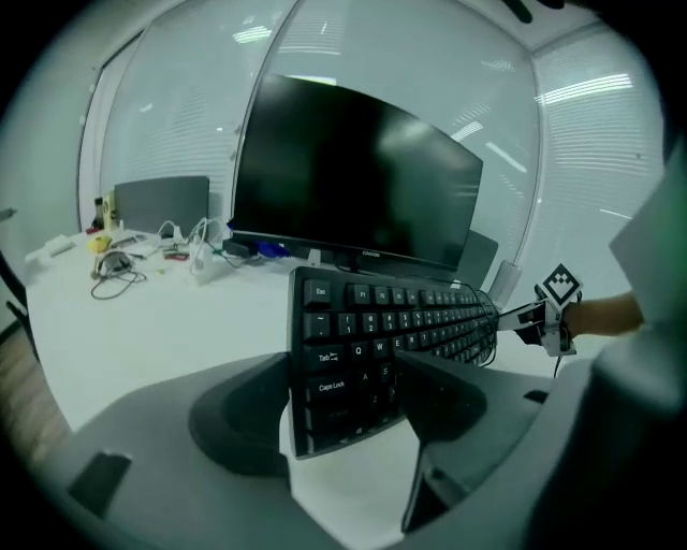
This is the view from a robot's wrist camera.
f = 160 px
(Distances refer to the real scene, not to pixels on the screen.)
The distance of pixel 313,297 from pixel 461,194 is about 491 mm.
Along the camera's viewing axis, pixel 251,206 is 281 mm out.
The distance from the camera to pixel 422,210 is 357 mm.
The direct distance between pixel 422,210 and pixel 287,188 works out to 310 mm.
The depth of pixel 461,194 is 361 mm.
